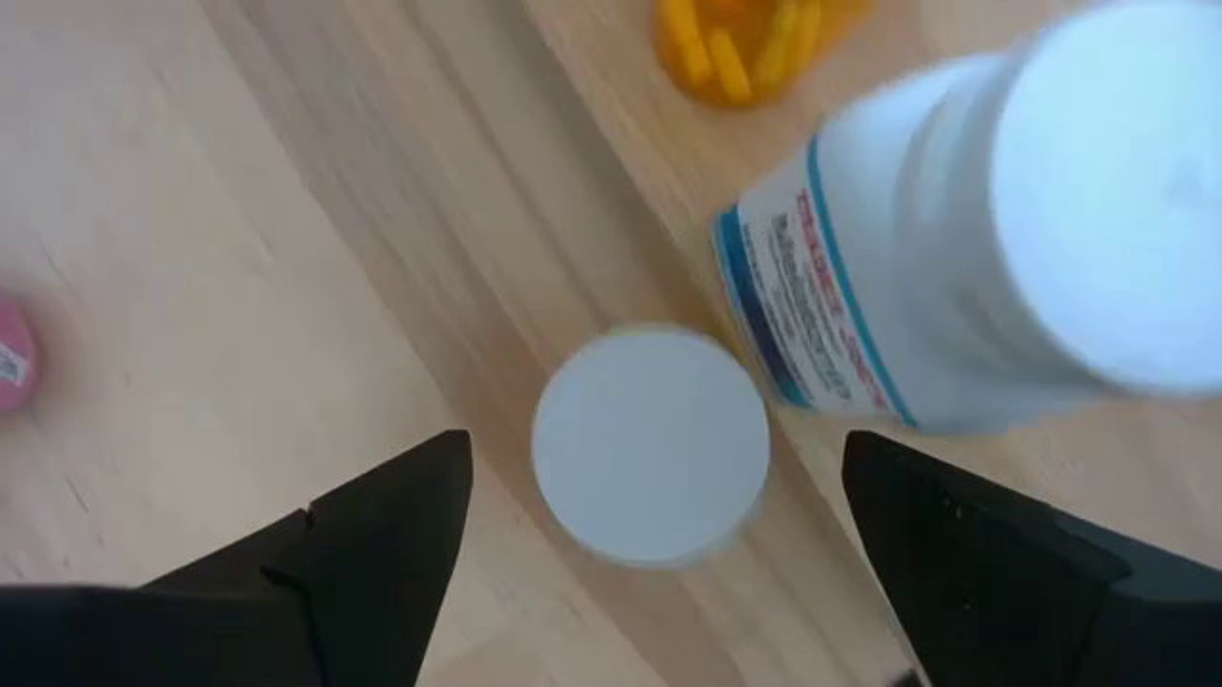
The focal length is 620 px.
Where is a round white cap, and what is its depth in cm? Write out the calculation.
Pixel: (652, 420)
Opposite edges: (651, 329), (651, 565)
Apparent size = 565 - 329 = 236 px
Actual size ~ 4.4 cm
Distance from the camera = focal length * actual size / apparent size = 620 * 4.4 / 236 = 11.6 cm
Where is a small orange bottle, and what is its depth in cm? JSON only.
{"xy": [739, 46], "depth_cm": 13.3}
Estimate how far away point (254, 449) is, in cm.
16.9
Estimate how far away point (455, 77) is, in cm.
17.6
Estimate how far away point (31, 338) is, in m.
0.160
